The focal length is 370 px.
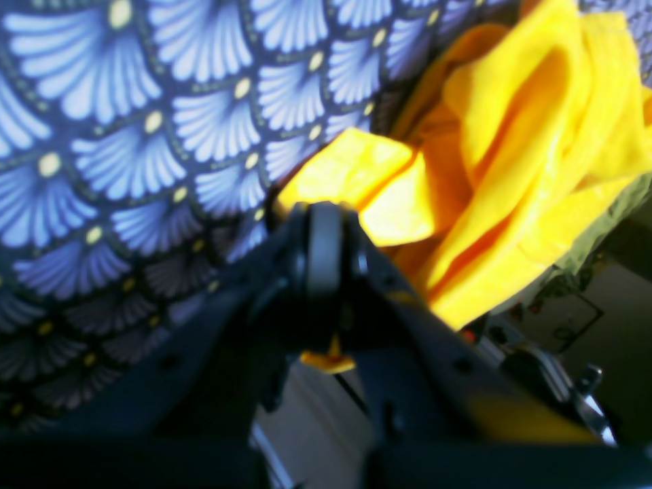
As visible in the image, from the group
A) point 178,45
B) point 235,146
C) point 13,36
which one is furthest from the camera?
point 235,146

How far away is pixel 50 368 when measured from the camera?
133 mm

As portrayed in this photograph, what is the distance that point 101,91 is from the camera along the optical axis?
9.0 centimetres

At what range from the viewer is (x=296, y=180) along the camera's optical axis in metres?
0.145

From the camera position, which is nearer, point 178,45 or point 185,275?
point 178,45

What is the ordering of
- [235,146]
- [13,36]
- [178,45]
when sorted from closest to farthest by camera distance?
[13,36] → [178,45] → [235,146]

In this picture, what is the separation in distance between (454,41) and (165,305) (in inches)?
6.63

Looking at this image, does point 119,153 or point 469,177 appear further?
point 469,177

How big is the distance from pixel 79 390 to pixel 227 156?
0.382 feet

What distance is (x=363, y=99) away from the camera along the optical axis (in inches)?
5.96

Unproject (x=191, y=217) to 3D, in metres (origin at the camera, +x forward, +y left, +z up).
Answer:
(0.132, 0.049, 0.010)

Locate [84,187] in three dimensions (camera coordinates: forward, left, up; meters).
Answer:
(0.102, 0.068, 0.016)

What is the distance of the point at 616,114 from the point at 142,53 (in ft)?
0.563

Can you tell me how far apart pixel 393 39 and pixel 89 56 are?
104mm

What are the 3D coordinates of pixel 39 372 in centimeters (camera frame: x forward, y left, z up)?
(13.0, 10.5, -4.7)

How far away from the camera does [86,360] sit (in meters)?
0.142

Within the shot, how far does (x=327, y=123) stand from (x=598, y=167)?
120mm

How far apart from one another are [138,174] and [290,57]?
60mm

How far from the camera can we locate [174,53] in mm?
95

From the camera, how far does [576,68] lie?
0.432 ft

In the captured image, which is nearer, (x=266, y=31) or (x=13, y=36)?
(x=13, y=36)

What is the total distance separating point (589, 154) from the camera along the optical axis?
15.1cm

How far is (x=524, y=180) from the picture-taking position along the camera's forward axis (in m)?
0.139
